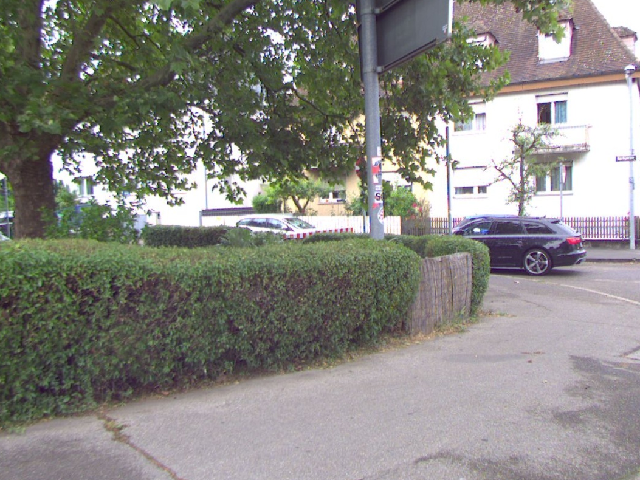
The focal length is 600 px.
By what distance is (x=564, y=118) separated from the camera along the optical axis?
26.0m

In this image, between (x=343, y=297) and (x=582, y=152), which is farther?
(x=582, y=152)

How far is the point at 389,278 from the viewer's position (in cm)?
590

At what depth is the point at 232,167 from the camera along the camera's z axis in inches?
453

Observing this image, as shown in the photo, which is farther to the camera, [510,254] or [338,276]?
[510,254]

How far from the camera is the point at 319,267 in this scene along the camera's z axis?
5101 millimetres

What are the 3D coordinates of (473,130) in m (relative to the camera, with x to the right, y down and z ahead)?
(7.11, -4.89, 27.75)

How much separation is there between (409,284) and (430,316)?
0.95m

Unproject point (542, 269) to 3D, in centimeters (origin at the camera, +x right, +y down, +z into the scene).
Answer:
(559, 71, 1510)

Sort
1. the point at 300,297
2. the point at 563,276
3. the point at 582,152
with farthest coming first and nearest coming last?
the point at 582,152
the point at 563,276
the point at 300,297

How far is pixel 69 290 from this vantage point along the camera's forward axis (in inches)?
157

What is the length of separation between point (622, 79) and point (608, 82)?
0.50 metres

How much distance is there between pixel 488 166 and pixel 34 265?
2581cm

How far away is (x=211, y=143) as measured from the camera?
8.52 m

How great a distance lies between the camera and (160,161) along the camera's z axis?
1215 centimetres

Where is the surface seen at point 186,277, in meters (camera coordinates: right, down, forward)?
(-0.94, 0.26, 4.29)

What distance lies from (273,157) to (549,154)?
20202 mm

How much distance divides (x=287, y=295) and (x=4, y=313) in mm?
2080

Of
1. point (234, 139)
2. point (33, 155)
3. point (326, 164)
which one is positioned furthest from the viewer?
point (326, 164)

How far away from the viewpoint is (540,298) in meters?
9.88

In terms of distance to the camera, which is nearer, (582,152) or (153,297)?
(153,297)

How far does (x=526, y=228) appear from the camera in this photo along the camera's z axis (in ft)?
50.6

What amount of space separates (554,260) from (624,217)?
8065mm
